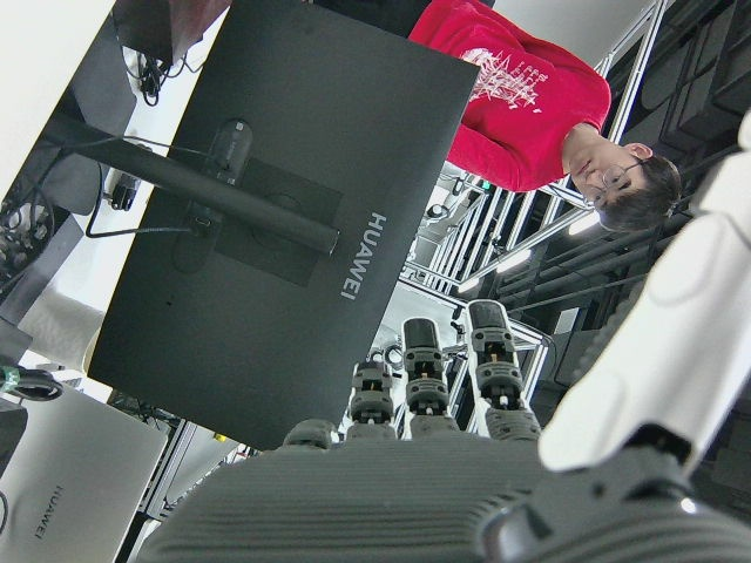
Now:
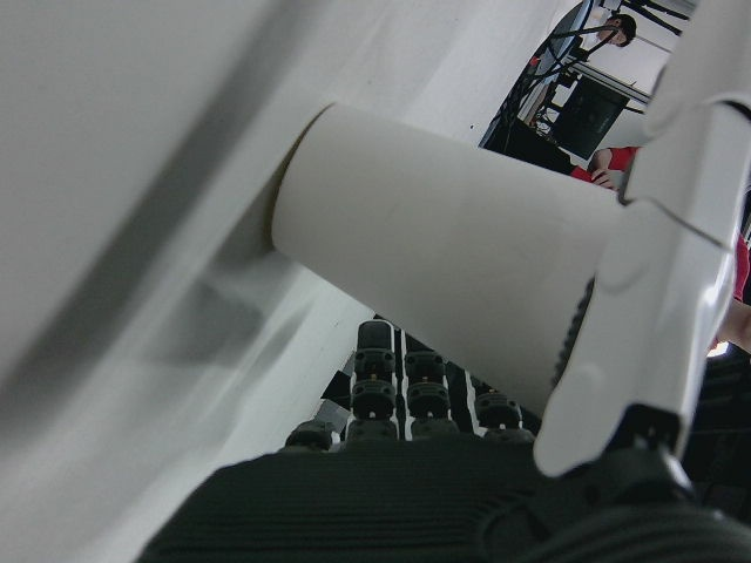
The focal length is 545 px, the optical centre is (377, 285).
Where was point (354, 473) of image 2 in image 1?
on the gripper
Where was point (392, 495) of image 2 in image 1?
moved
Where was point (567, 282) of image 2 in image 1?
out of view
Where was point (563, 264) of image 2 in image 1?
out of view
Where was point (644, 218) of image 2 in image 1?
moved
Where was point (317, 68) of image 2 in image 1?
out of view
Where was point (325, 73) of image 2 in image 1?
out of view
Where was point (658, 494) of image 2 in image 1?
on the gripper
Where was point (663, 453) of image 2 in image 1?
on the gripper
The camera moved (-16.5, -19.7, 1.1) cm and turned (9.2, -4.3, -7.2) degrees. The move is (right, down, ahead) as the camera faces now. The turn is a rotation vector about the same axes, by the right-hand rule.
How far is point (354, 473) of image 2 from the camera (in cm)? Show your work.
In image 1: it moves with the camera, so can't triangulate
Estimated depth ≈ 9.1 cm
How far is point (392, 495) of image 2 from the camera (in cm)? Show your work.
In image 1: it moved, so can't triangulate
Estimated depth ≈ 8.6 cm
